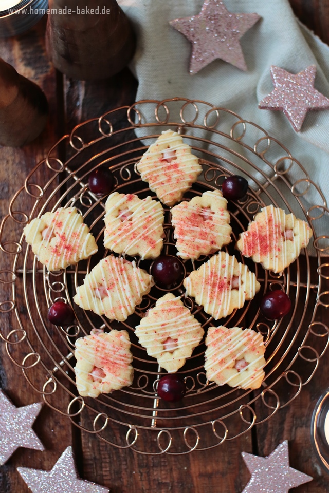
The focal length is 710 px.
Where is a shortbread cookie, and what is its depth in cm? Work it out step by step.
Pixel: (113, 288)
Opposite edges: (74, 301), (150, 276)
Size in the image = √((150 - 74)² + (301 - 276)²) = 80 px
Physical size ≈ 5.2 cm
Distance from the camera = focal length × physical size / size in the image = 710 × 5.2 / 80 = 46.1 cm
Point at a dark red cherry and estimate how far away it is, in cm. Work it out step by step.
Pixel: (167, 269)
Opposite edges: (150, 271), (183, 267)
Size in the image = √((183 - 150)² + (271 - 267)²) = 33 px
Physical size ≈ 2.1 cm
Distance from the camera = focal length × physical size / size in the image = 710 × 2.1 / 33 = 45.2 cm
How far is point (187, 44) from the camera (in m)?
0.497
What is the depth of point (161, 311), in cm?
45.7
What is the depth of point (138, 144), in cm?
50.7
